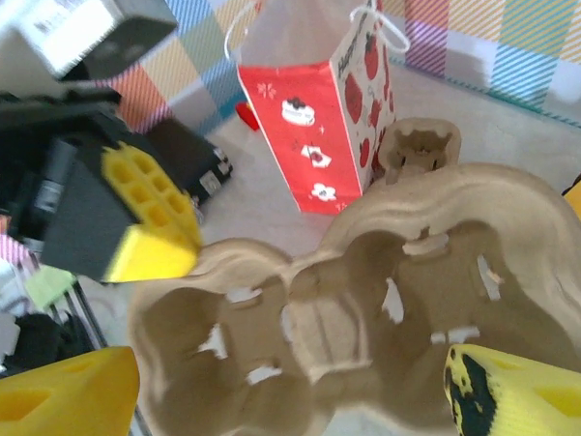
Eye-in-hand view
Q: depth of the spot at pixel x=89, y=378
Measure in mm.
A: 73
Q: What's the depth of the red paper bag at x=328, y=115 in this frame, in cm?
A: 41.8
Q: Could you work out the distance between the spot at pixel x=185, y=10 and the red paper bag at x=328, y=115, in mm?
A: 447
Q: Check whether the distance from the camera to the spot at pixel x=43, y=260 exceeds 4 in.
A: yep
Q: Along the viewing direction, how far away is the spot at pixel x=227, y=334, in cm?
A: 22.0
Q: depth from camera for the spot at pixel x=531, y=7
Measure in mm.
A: 507
